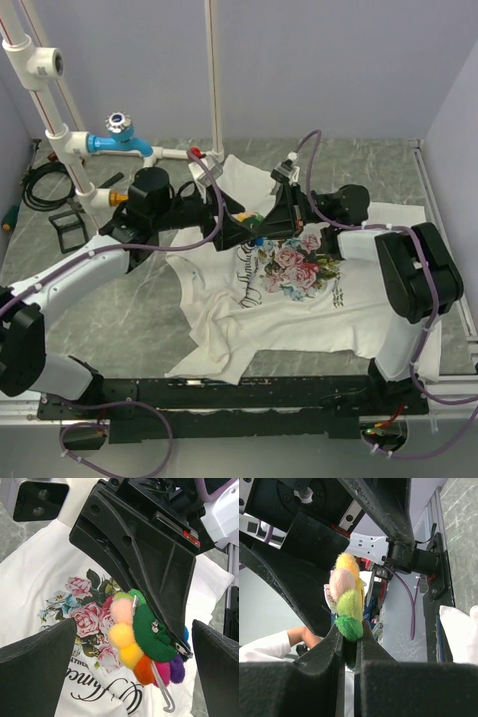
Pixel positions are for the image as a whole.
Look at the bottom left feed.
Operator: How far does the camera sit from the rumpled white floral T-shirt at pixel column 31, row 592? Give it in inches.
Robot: 16.1 inches
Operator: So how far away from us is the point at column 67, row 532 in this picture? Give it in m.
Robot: 0.508 metres
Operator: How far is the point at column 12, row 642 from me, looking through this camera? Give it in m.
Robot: 0.356 metres
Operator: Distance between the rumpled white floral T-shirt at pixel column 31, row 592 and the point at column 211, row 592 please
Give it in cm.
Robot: 41.2 centimetres
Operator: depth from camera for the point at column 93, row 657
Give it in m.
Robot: 0.374 metres
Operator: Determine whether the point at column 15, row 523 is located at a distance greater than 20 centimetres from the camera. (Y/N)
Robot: Y
